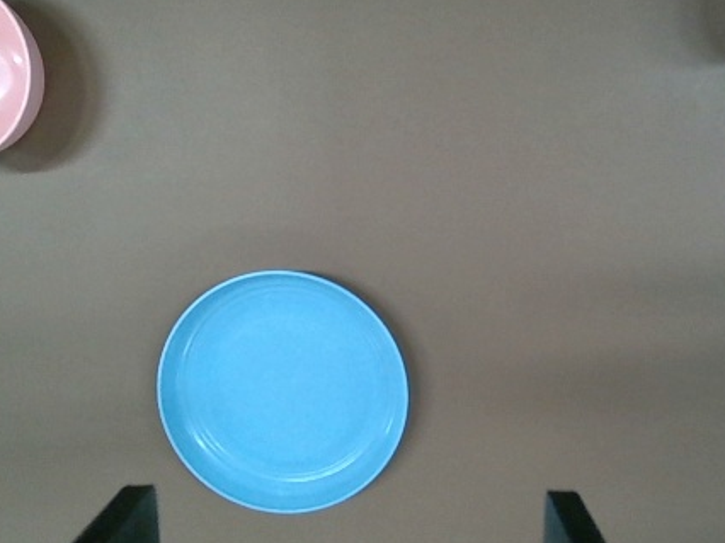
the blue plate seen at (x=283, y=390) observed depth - 21.4 in.
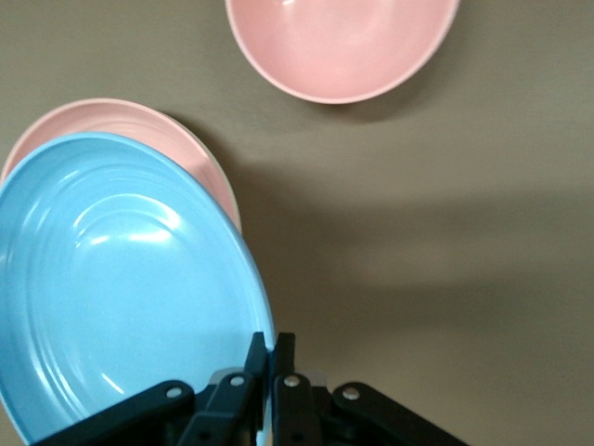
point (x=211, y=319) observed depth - 6.3 in.
